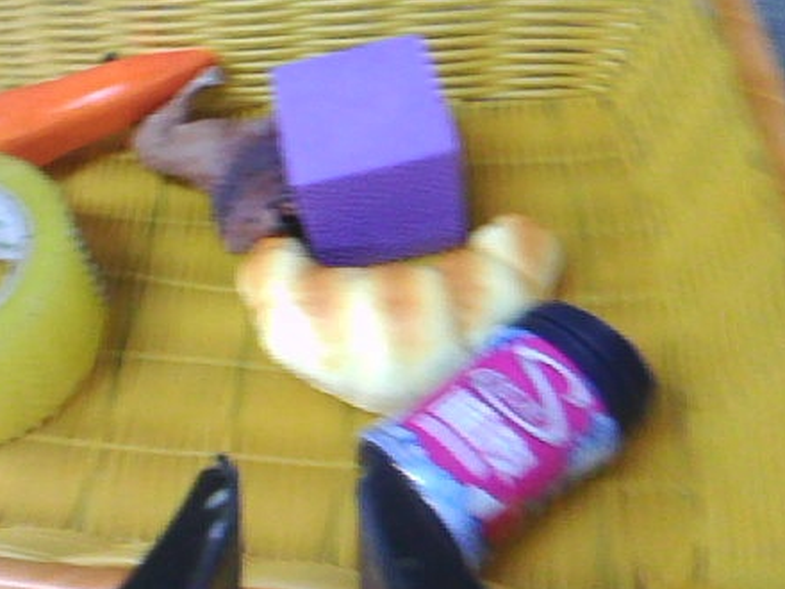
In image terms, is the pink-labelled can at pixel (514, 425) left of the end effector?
No

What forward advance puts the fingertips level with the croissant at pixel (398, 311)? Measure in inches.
6.5 inches

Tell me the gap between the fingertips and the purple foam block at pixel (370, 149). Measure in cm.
20.6 centimetres

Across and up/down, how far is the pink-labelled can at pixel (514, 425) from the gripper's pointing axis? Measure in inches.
Right by 2.5 inches, down by 2.0 inches

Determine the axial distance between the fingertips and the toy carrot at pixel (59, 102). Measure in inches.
11.4 inches

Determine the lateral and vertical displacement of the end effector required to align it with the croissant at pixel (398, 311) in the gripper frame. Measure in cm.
Right by 3.8 centimetres, down by 3.5 centimetres

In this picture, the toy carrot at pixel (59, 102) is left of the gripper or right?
Left

